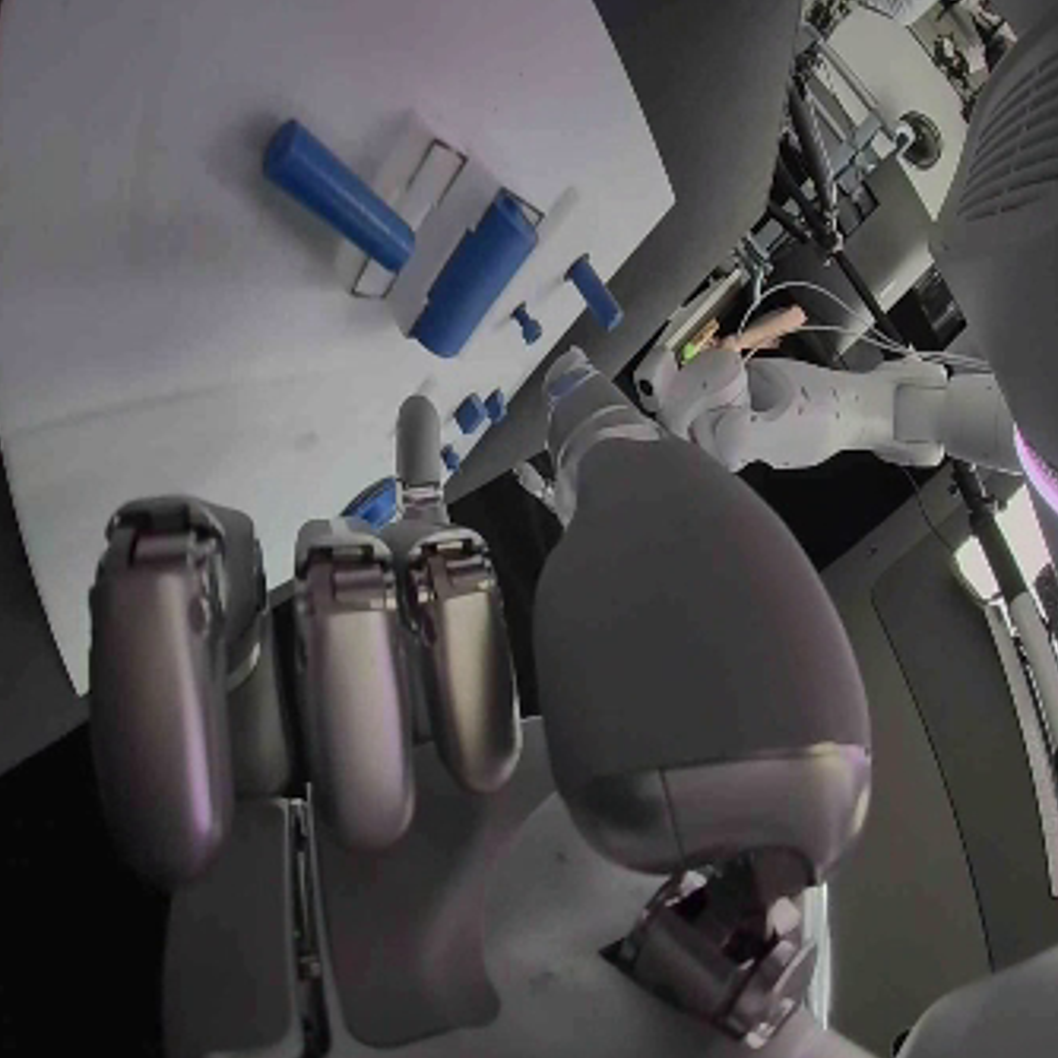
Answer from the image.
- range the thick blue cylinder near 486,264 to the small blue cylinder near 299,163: 8.5 centimeters.
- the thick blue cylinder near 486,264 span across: 2.2 centimeters.
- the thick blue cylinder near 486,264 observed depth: 16.0 centimeters.
